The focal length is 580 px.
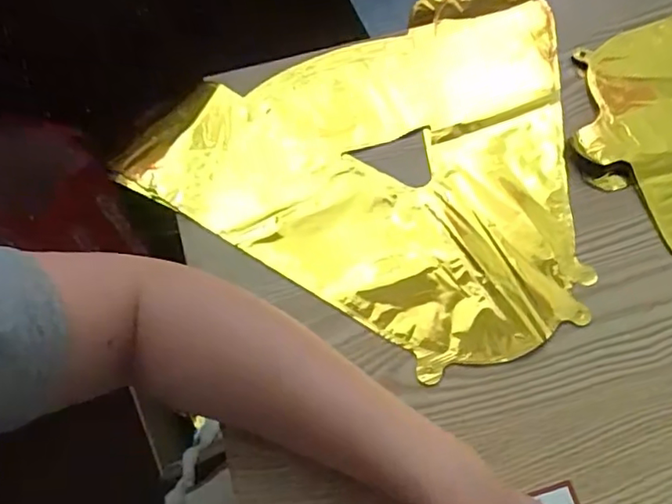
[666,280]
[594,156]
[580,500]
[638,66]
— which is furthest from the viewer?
[638,66]

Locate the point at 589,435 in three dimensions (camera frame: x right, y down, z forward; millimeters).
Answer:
(148, 107, 322)

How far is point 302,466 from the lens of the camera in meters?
0.33

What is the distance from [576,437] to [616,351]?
0.06 m

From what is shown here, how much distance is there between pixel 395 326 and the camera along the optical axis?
0.37 metres

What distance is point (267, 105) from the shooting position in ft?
1.56

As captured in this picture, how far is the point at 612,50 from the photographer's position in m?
0.47

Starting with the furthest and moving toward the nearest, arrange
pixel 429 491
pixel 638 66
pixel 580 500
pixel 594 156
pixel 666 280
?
pixel 638 66 > pixel 594 156 > pixel 666 280 > pixel 580 500 > pixel 429 491

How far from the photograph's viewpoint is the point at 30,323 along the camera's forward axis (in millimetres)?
271

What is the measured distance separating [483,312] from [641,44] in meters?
0.30

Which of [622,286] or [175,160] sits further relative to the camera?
[175,160]

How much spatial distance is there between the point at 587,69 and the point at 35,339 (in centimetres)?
43.9

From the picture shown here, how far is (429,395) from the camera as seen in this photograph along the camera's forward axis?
1.123 feet

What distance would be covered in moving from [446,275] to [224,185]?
0.618 feet

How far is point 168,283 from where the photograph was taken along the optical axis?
1.071 feet

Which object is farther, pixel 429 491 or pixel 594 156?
pixel 594 156

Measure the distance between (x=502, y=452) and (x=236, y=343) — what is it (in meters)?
0.16

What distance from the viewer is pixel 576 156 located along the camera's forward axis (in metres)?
0.42

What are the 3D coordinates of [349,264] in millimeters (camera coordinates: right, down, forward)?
(10, 8, 392)

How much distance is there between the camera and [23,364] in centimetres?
26.8

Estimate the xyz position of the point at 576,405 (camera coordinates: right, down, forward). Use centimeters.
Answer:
(14.4, 9.2, 33.2)

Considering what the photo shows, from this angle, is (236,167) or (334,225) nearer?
(334,225)
